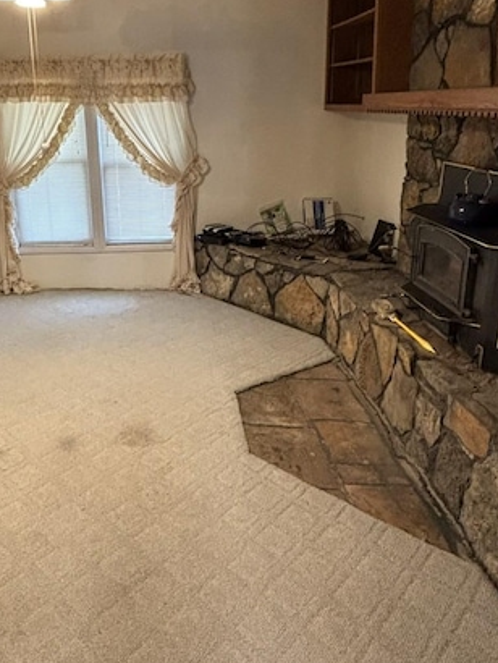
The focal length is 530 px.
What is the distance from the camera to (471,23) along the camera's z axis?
8.55ft

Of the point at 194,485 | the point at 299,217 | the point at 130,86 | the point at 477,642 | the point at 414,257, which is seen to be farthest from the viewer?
the point at 299,217

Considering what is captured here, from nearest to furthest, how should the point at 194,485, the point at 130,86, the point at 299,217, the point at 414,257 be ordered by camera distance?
the point at 194,485 < the point at 414,257 < the point at 130,86 < the point at 299,217

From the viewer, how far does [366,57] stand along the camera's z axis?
3879mm

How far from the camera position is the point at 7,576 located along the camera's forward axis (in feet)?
6.09

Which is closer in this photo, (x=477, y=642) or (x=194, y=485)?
(x=477, y=642)

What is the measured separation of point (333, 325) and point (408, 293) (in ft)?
2.33

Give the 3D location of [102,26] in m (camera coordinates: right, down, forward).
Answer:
(-1.13, -2.37, 3.73)

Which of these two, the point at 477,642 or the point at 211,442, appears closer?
the point at 477,642

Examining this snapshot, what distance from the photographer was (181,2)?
378cm

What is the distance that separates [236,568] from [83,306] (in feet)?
8.88

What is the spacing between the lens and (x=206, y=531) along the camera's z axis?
2153mm

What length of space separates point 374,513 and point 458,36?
7.44ft

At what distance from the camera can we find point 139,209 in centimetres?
435

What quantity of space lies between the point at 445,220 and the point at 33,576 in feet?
7.59

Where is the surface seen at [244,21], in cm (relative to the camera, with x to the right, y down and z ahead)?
(-4, -241, 393)

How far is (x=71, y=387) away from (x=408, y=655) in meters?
2.02

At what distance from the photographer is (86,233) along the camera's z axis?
14.3 feet

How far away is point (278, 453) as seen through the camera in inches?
105

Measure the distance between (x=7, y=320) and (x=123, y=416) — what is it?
1640 millimetres

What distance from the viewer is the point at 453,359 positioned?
258 centimetres

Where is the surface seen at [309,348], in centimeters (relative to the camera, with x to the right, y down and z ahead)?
(36, 8, 372)
